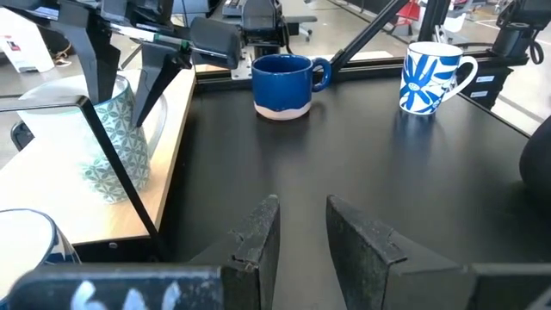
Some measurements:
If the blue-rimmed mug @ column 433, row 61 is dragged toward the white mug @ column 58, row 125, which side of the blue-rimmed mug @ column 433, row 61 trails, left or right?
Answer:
Right
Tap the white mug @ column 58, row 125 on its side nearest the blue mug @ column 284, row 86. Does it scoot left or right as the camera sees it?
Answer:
Left
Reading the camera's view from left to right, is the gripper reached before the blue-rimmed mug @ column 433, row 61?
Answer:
Yes
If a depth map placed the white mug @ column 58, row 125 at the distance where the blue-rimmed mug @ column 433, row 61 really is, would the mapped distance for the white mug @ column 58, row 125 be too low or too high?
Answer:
Too high
